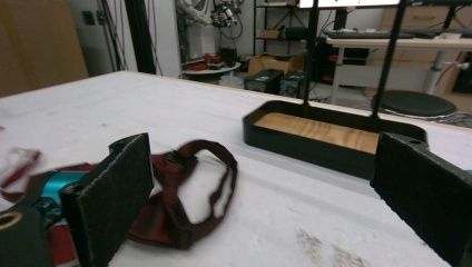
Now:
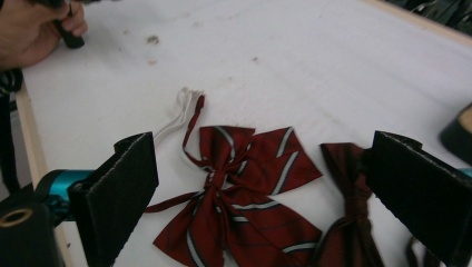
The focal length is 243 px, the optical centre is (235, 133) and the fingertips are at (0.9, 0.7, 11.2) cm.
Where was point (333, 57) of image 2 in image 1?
[171, 113]
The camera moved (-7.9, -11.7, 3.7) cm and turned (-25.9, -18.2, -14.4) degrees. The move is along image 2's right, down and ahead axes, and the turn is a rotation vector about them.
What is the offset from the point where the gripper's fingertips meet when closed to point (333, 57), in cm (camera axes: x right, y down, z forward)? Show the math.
Same point in image 1: (171, 113)
Lens distortion: small
Corrected for the turn = (171, 113) rotated by (25.9, 18.2, 14.4) degrees = (270, -16)
Parallax in y = -16 - 57 = -73 px
Pixels from centre = -16 - 133 = -149 px
Depth = (focal length · move down - pixels from centre · move ahead) / parallax = (243 · (-11.7) - (-149) · 3.7) / (-73) = (-2843.1 - (-551.3)) / (-73) = -2291.8 / (-73) = 31.4 cm
Right of the camera = (x - centre x) · depth / focal length = (333 - 235) · 31.4 / 243 = 12.7 cm
Down from the camera = (y - centre y) · depth / focal length = (57 - 133) · 31.4 / 243 = -9.8 cm
From the fingertips = (right, down, depth) - fingertips = (12.7, -9.8, 31.4) - (0.9, 0.7, 11.2) = (11.8, -10.5, 20.2) cm
Between the fingers? no
